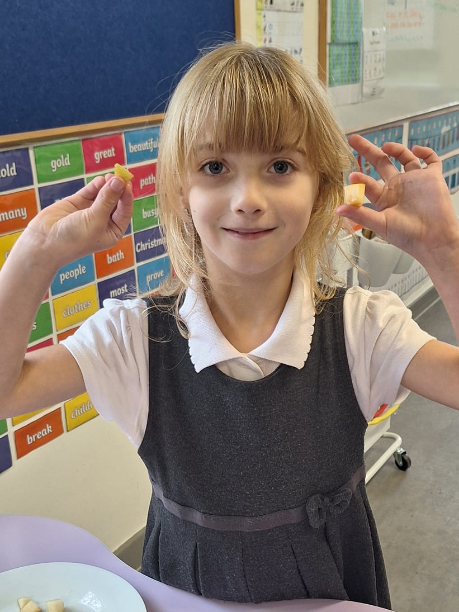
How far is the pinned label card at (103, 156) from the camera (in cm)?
158.5
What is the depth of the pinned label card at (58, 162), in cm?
146.5
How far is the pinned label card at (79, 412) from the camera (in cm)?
167.6
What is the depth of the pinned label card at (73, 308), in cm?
159.7
